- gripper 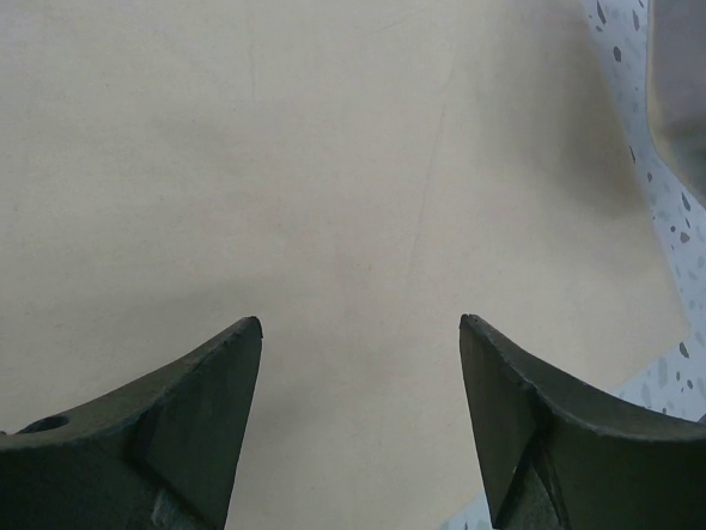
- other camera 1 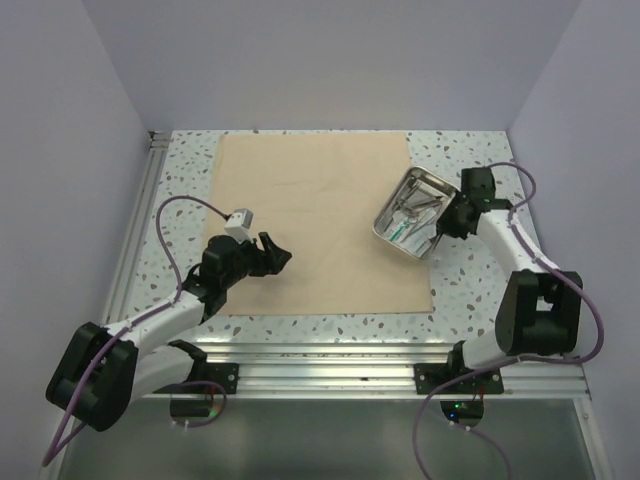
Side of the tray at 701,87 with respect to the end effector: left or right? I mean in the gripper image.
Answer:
Right, judging by the image.
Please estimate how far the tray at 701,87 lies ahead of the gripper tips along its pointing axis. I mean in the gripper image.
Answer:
About 0.152 metres, forward only.
